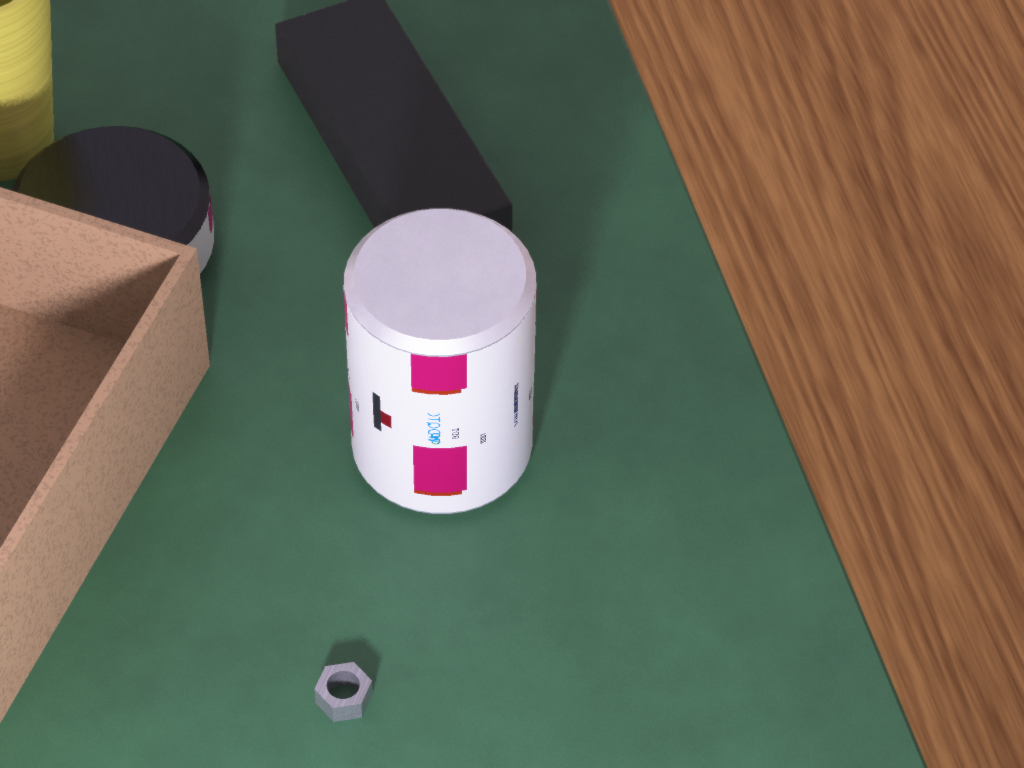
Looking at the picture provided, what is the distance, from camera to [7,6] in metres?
1.223

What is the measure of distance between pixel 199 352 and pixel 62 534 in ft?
0.399

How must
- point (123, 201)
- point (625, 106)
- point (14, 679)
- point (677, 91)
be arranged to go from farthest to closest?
point (677, 91) > point (625, 106) > point (123, 201) > point (14, 679)

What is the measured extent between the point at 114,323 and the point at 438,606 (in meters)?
0.191

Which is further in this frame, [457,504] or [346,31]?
[346,31]

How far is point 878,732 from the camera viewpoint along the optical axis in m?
1.139

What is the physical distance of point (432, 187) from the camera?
1274 millimetres

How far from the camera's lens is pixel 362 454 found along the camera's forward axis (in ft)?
3.917

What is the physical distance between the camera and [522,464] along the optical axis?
1.203 meters

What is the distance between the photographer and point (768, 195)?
2.321 meters

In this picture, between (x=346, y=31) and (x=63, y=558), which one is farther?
(x=346, y=31)

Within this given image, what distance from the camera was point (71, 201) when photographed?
4.122 feet

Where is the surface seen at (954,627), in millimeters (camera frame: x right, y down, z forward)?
(309, 170, 2072)

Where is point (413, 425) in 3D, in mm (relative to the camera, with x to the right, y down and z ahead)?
(-38, 16, 1152)

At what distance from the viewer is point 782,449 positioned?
4.012ft

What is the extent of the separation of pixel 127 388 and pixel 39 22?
18.3cm

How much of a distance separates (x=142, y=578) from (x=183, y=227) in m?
0.159

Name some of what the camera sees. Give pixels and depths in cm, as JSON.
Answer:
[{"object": "can", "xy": [440, 359], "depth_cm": 111.8}]
